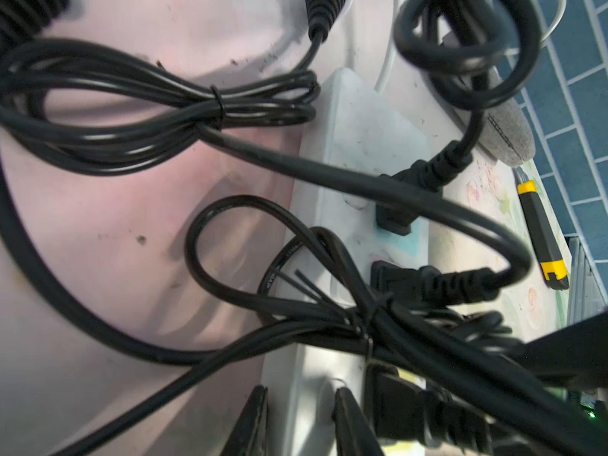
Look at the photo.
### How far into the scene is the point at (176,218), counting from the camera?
96 mm

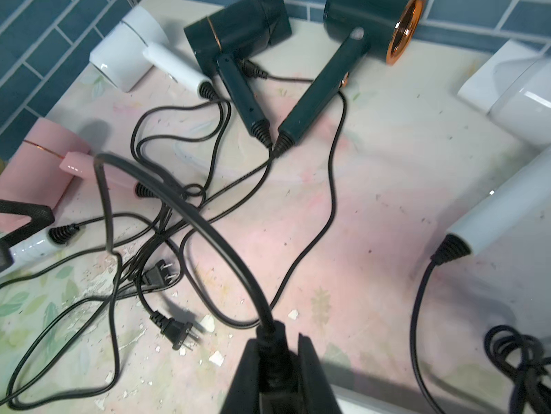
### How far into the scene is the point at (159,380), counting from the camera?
248 mm

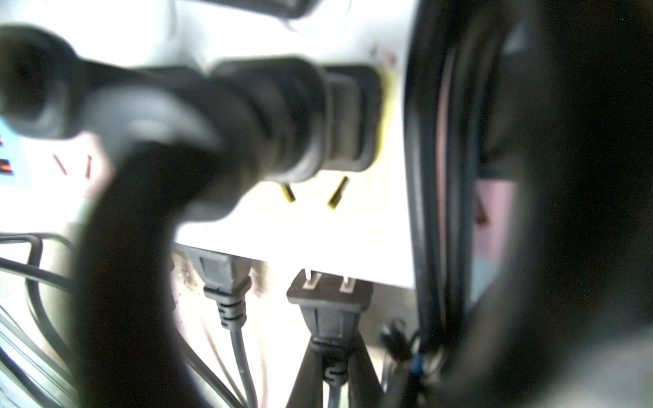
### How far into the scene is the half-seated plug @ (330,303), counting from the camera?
72 mm

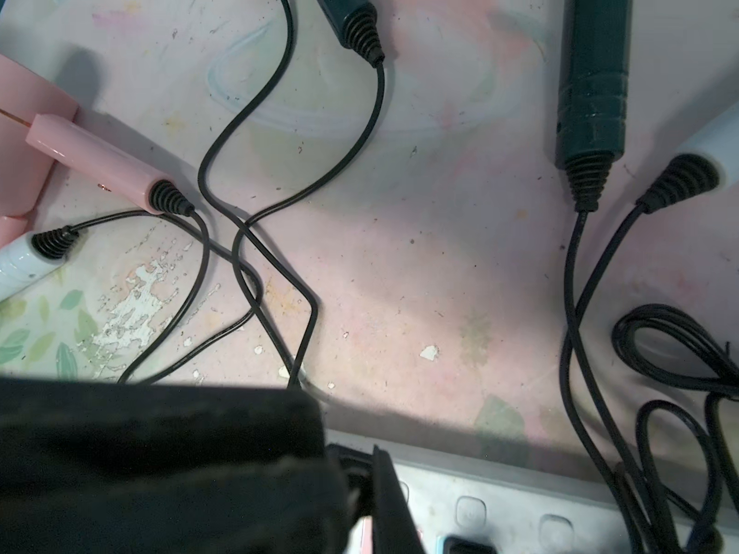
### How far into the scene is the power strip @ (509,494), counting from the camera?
171 mm

